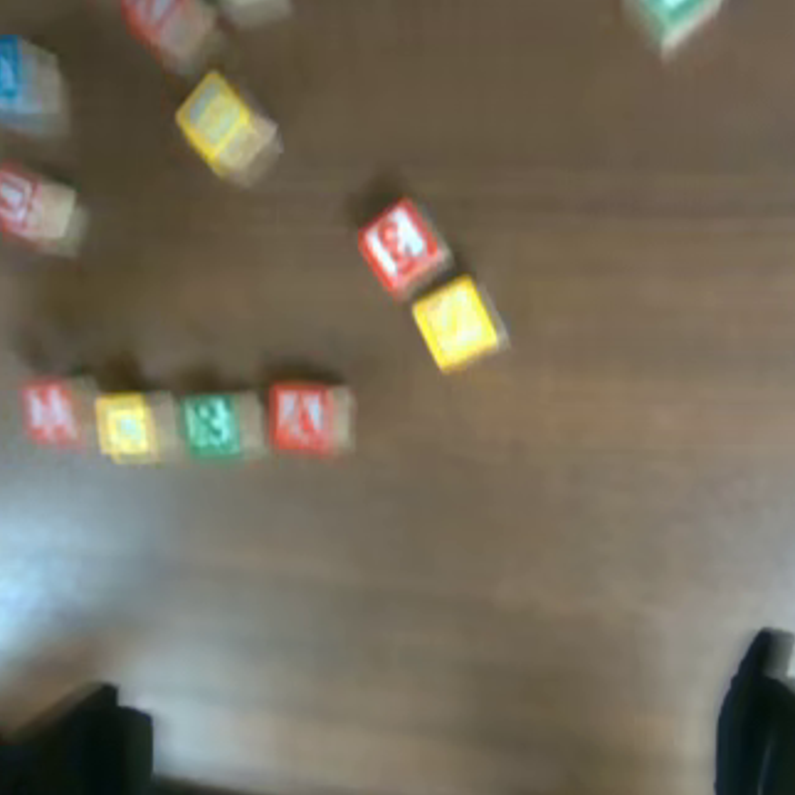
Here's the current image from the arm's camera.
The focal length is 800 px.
Edge to edge, the block located at <460, 327> spans 3.2 centimeters.
A grasp on the cube located at <312, 406> requires a jaw opening of about 4.1 centimeters.
The cube located at <312, 406> lies at roughly 38.9 centimeters from the camera.
